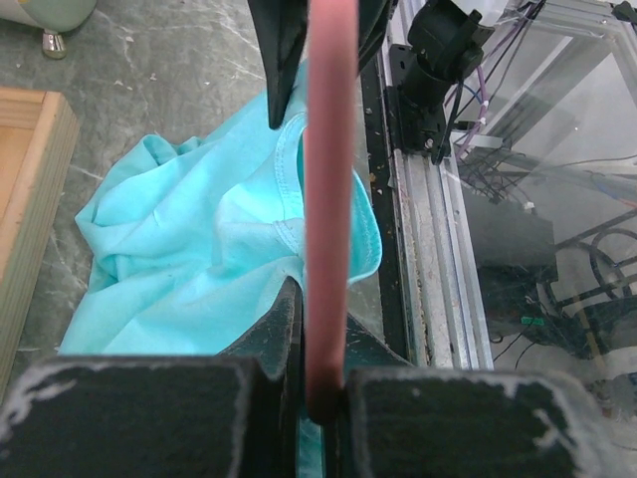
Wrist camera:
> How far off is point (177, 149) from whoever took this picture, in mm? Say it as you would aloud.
Four hundred forty-five millimetres
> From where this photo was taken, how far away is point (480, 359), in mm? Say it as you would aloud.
Four hundred twenty-five millimetres
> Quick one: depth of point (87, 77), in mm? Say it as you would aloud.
Four hundred seventy-seven millimetres
